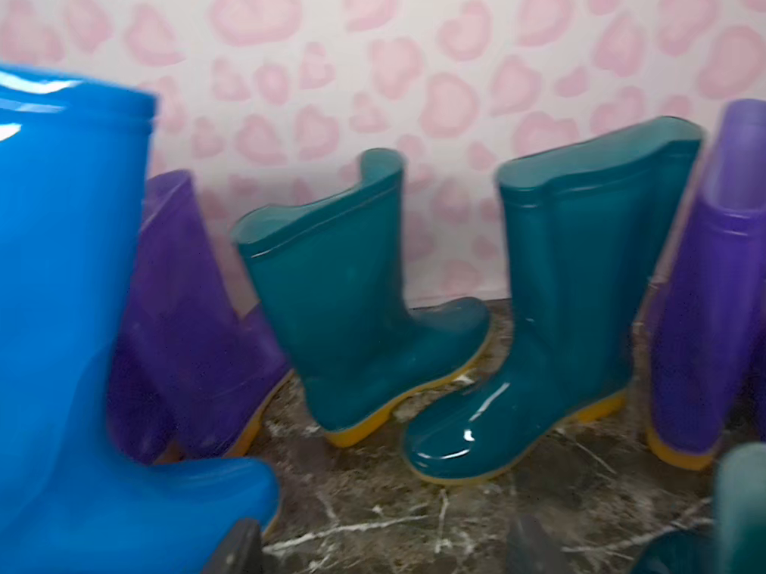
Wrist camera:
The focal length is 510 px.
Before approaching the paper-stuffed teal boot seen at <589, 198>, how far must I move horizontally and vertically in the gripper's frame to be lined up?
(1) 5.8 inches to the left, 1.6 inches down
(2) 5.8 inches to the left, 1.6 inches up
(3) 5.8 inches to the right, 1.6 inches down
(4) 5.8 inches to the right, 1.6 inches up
3
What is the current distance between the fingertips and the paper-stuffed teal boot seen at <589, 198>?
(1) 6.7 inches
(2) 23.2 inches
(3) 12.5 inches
3
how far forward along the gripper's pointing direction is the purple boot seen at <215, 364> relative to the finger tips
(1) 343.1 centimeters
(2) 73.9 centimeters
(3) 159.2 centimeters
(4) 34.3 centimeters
4
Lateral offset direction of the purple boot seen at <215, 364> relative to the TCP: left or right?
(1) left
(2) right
1
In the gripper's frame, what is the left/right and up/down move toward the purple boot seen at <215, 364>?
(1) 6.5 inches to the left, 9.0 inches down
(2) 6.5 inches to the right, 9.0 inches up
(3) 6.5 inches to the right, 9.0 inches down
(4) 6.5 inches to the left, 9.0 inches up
1
